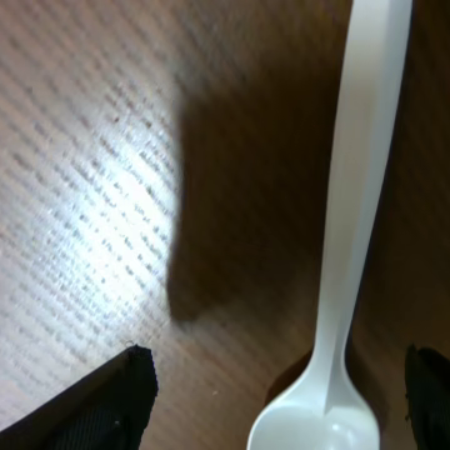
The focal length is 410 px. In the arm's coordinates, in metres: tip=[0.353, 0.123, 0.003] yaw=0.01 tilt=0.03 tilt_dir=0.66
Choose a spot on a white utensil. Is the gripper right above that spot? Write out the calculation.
White utensil: at (318, 418)
Spot straight below the gripper: (270, 326)
Error right in the picture ≈ 0.014 m
Error up in the picture ≈ -0.025 m
Picture right, in the arm's axes = (cos(yaw), sin(yaw)) = (cos(0.01), sin(0.01)) = (1.000, 0.010)
Picture up, in the arm's axes = (-sin(yaw), cos(yaw)) = (-0.010, 1.000)
Move = error right * picture right + error up * picture up = 0.014 * (1.000, 0.010) + (-0.025) * (-0.010, 1.000) = (0.014, -0.025) m
Target = tip + move = (0.353, 0.123) + (0.014, -0.025) = (0.367, 0.098) m
Distance to move = sqrt(0.014^2 + (-0.025)^2) = 0.029 m
Lined up (within 0.02 m)? 0.029 >= 0.02, so no
